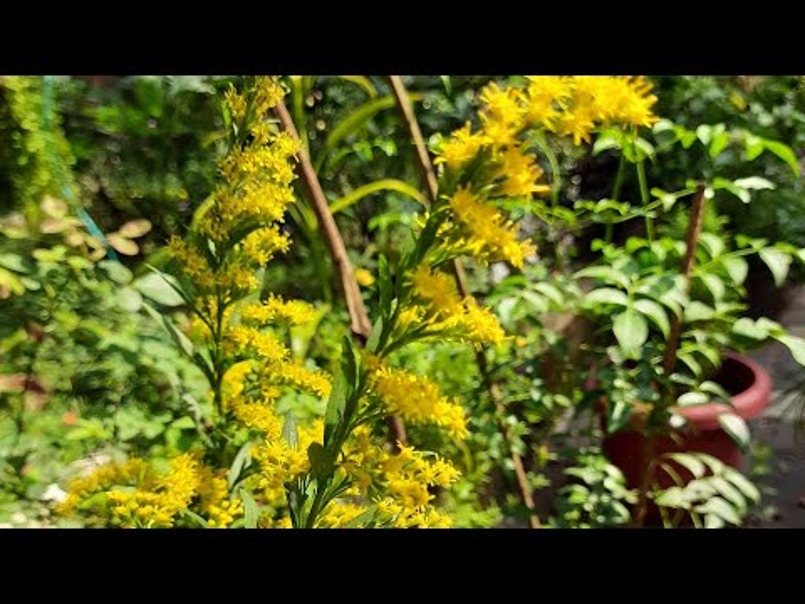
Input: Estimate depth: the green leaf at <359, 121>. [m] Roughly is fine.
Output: 1.60 m.
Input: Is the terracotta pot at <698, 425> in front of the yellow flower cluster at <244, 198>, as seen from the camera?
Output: No.
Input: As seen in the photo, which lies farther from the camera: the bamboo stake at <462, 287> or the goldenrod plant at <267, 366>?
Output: The bamboo stake.
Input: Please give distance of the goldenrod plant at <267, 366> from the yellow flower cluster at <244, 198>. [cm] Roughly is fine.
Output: 15 cm.
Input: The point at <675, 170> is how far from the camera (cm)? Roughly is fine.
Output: 205 cm.
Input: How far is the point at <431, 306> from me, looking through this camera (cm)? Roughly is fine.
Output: 88 cm.
